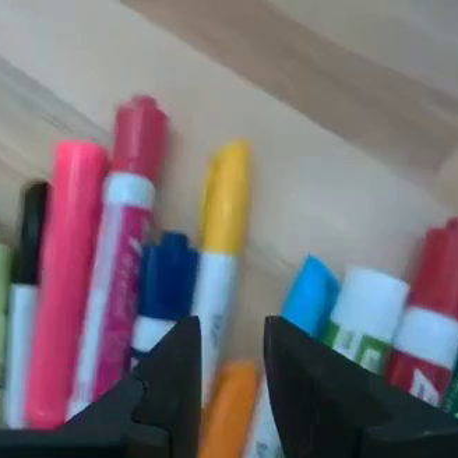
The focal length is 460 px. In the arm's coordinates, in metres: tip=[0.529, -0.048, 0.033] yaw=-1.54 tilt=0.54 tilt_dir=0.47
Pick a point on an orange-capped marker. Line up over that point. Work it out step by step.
Orange-capped marker: at (225, 402)
Going straight down, the gripper lands at: (253, 324)
Error right in the picture ≈ -0.008 m
Error up in the picture ≈ -0.024 m
Picture right, in the arm's axes = (cos(yaw), sin(yaw)) = (cos(-1.54), sin(-1.54)) = (0.031, -1.000)
Picture up, in the arm's axes = (-sin(yaw), cos(yaw)) = (1.000, 0.031)
Move = error right · picture right + error up · picture up = -0.008 · (0.031, -1.000) + (-0.024) · (1.000, 0.031) = (-0.024, 0.007) m
Target = tip + move = (0.529, -0.048) + (-0.024, 0.007) = (0.505, -0.041) m
Distance to move = √((-0.024)² + 0.007²) = 0.025 m
Lined up before moving (within 0.02 m)? 0.025 ≥ 0.02, so no
